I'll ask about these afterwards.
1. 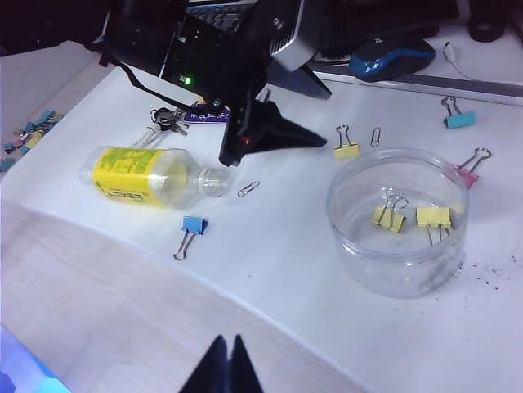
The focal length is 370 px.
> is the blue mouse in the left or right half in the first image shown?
Right.
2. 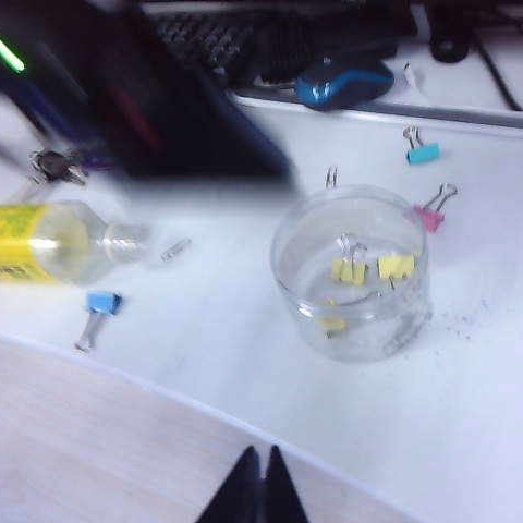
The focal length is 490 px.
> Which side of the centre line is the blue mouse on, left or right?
Right.
